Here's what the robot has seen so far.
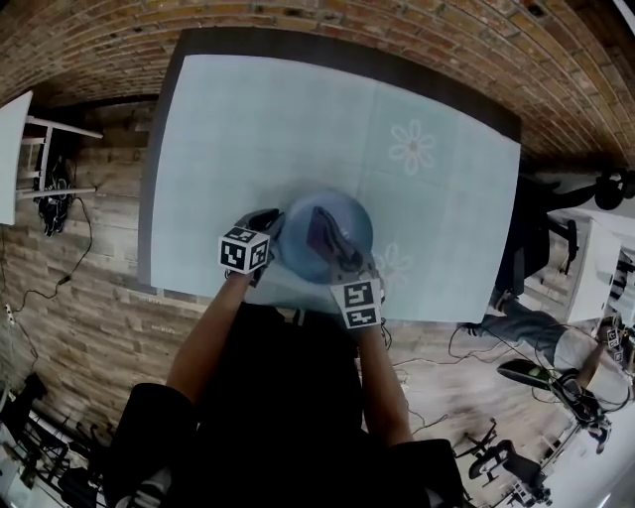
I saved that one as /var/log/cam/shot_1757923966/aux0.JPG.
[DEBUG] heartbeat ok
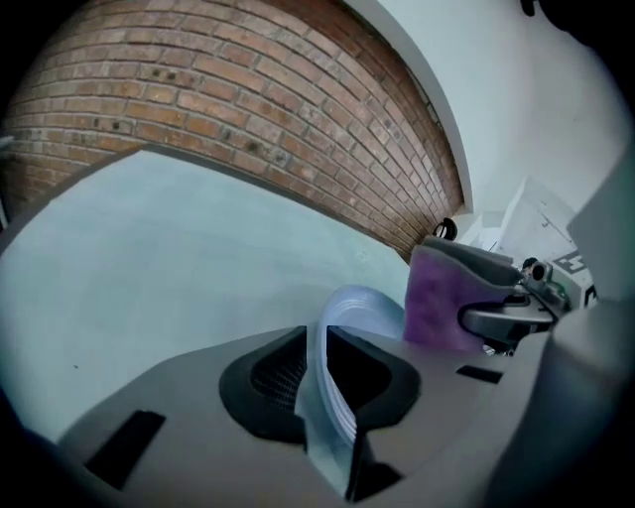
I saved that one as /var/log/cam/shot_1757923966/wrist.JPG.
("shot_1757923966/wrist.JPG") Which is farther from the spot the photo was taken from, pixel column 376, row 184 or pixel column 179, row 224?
Pixel column 376, row 184.
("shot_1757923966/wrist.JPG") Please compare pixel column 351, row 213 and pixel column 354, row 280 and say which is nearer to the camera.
Pixel column 354, row 280.
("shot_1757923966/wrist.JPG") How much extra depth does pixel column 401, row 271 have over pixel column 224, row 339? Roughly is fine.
478 mm.
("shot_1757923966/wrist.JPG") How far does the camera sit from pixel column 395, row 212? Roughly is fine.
798 mm.
